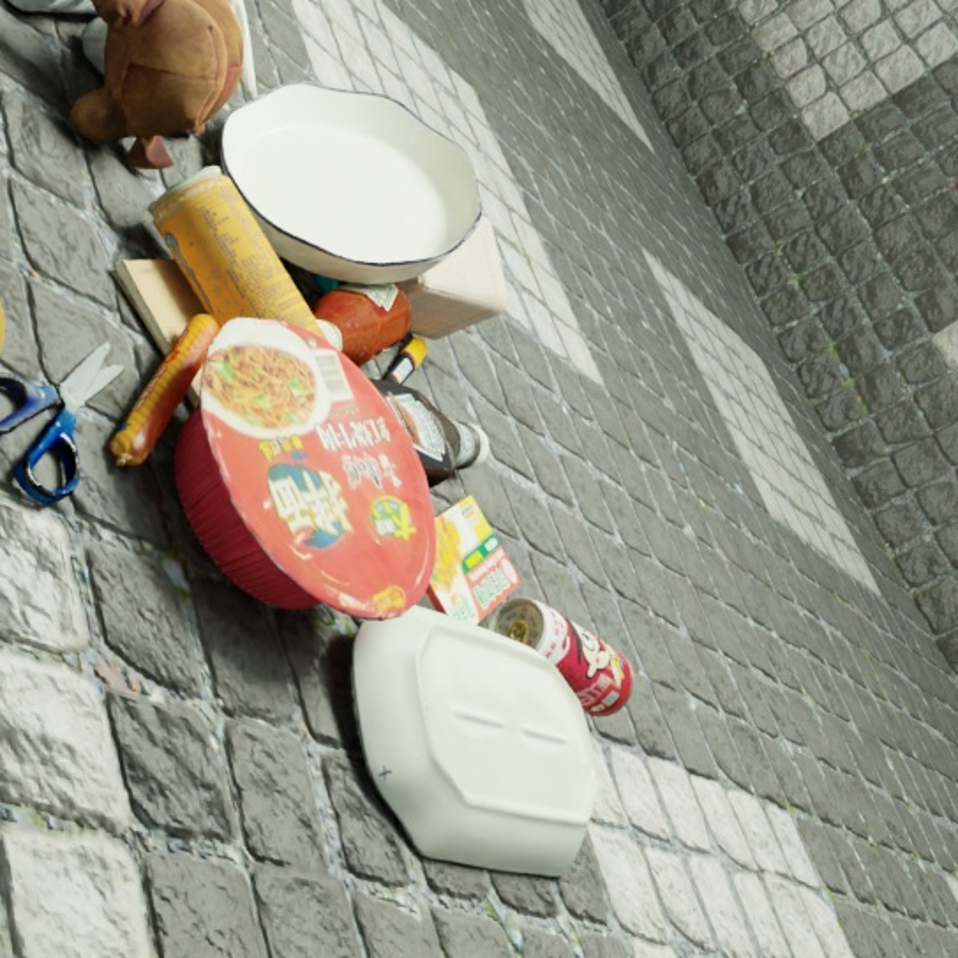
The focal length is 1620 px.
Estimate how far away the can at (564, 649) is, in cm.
119.3
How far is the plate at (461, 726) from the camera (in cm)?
101.4
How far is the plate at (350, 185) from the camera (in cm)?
123.9
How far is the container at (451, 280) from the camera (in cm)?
133.4
